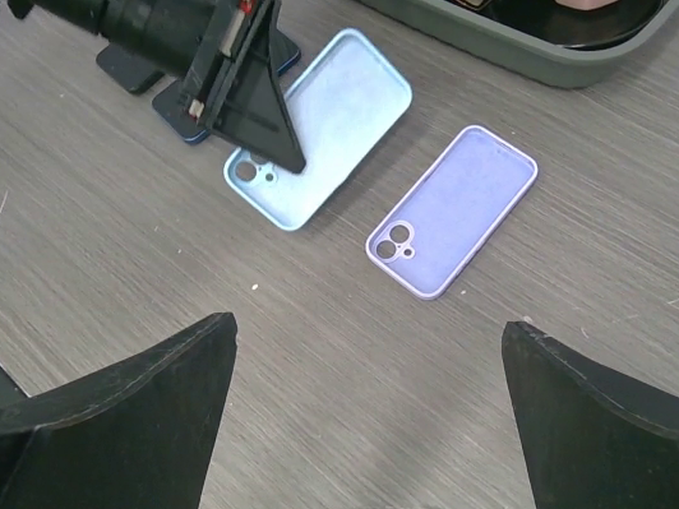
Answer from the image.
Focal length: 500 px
Q1. the lilac case at column 480, row 177, width
(Unit: centimetres)
A1. 7.8 cm

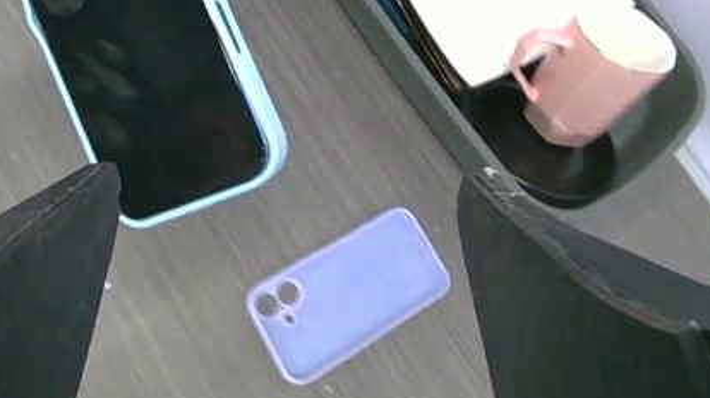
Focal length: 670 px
Q2. the blue case at column 347, row 295, width
(Unit: centimetres)
A2. 7.6 cm

